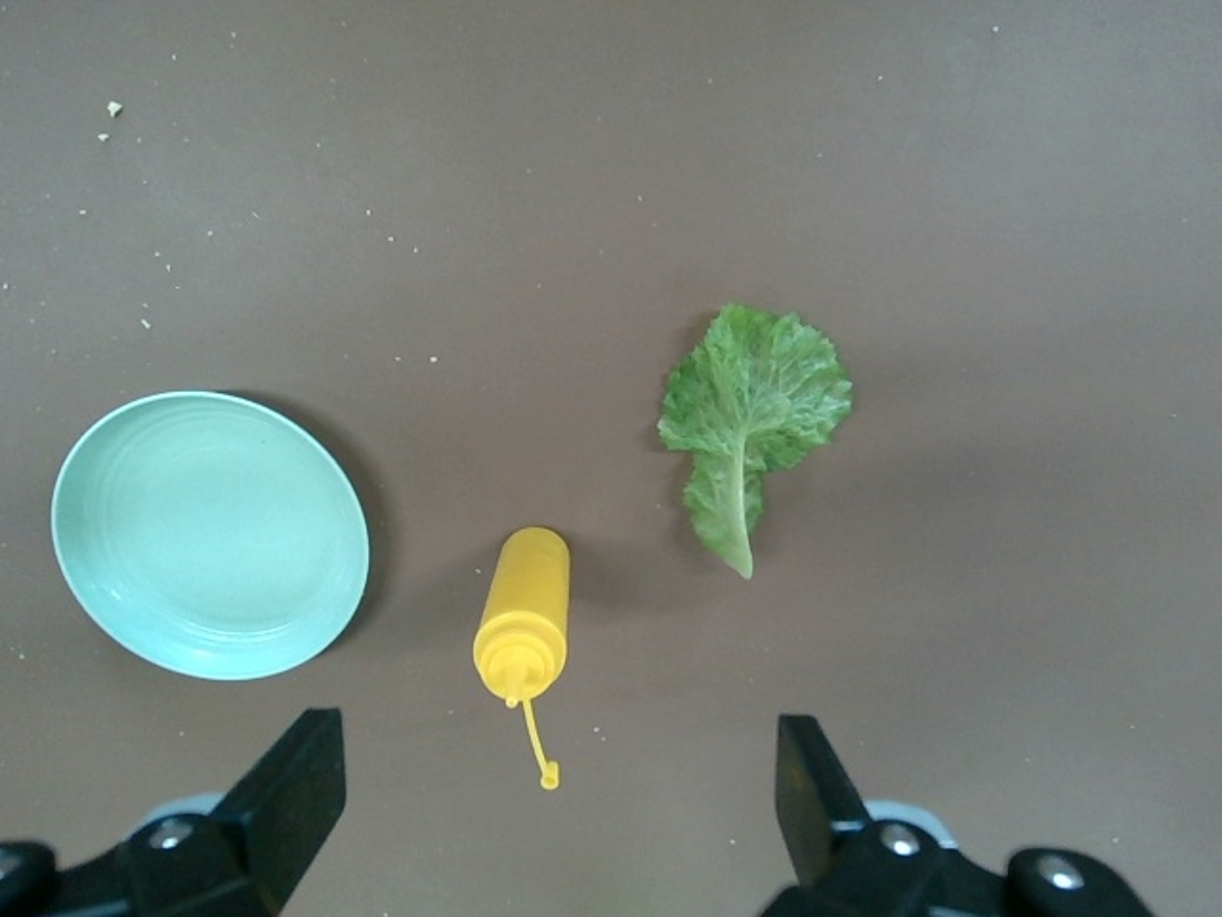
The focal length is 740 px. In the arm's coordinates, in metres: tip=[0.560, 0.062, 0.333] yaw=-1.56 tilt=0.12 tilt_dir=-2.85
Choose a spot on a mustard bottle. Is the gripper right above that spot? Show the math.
Mustard bottle: pixel (524, 625)
Going straight down, the gripper lands at: (577, 435)
Error right in the picture ≈ -0.027 m
Error up in the picture ≈ -0.068 m
Picture right, in the arm's axes = (cos(yaw), sin(yaw)) = (cos(-1.56), sin(-1.56)) = (0.011, -1.000)
Picture up, in the arm's axes = (-sin(yaw), cos(yaw)) = (1.000, 0.011)
Move = error right × picture right + error up × picture up = -0.027 × (0.011, -1.000) + (-0.068) × (1.000, 0.011) = (-0.068, 0.026) m
Goal = tip + move = (0.560, 0.062) + (-0.068, 0.026) = (0.492, 0.088) m
Distance to move = √((-0.068)² + 0.026²) = 0.073 m
Lined up (within 0.02 m)? 0.073 ≥ 0.02, so no
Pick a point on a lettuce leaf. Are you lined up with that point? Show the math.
Lettuce leaf: pixel (757, 396)
Going straight down, the gripper lands at: (577, 435)
Error right in the picture ≈ 0.114 m
Error up in the picture ≈ 0.027 m
Picture right, in the arm's axes = (cos(yaw), sin(yaw)) = (cos(-1.56), sin(-1.56)) = (0.011, -1.000)
Picture up, in the arm's axes = (-sin(yaw), cos(yaw)) = (1.000, 0.011)
Move = error right × picture right + error up × picture up = 0.114 × (0.011, -1.000) + 0.027 × (1.000, 0.011) = (0.028, -0.114) m
Goal = tip + move = (0.560, 0.062) + (0.028, -0.114) = (0.588, -0.052) m
Distance to move = √(0.028² + (-0.114)²) = 0.117 m
Lined up (within 0.02 m)? 0.117 ≥ 0.02, so no
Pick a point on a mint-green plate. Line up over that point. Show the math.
Mint-green plate: pixel (210, 533)
Going straight down, the gripper lands at: (577, 435)
Error right in the picture ≈ -0.246 m
Error up in the picture ≈ -0.062 m
Picture right, in the arm's axes = (cos(yaw), sin(yaw)) = (cos(-1.56), sin(-1.56)) = (0.011, -1.000)
Picture up, in the arm's axes = (-sin(yaw), cos(yaw)) = (1.000, 0.011)
Move = error right × picture right + error up × picture up = -0.246 × (0.011, -1.000) + (-0.062) × (1.000, 0.011) = (-0.065, 0.245) m
Goal = tip + move = (0.560, 0.062) + (-0.065, 0.245) = (0.495, 0.307) m
Distance to move = √((-0.065)² + 0.245²) = 0.253 m
Lined up to begin with (within 0.02 m)? 0.253 ≥ 0.02, so no
